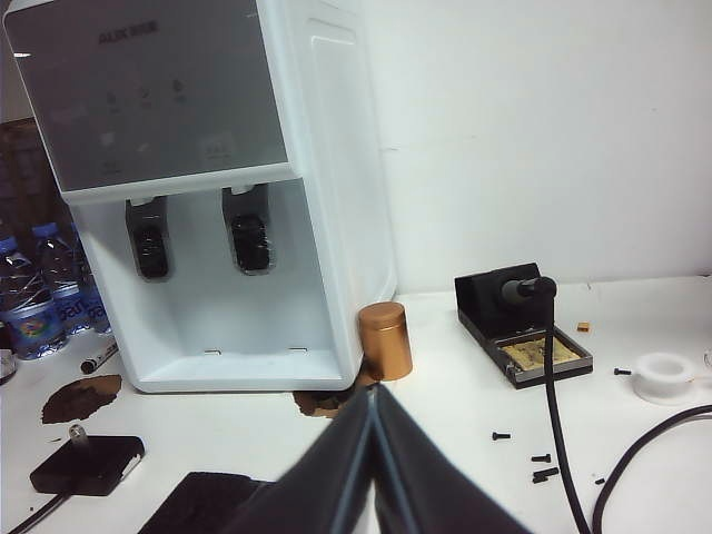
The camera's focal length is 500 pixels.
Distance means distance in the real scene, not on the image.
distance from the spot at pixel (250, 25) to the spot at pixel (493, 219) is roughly 38.3 cm
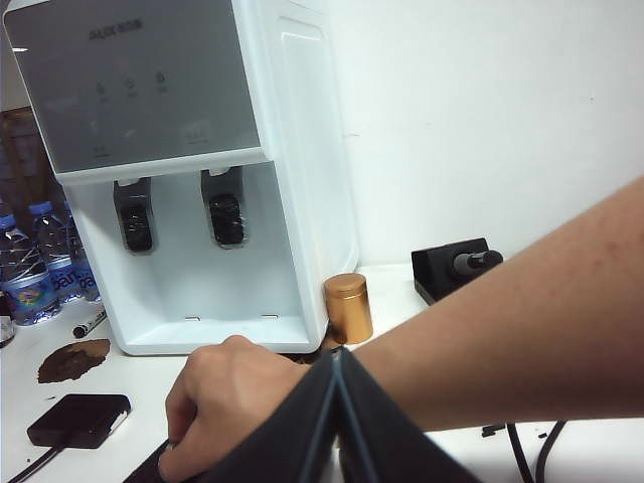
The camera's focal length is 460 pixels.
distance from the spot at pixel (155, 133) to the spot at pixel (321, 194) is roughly 18.0 cm
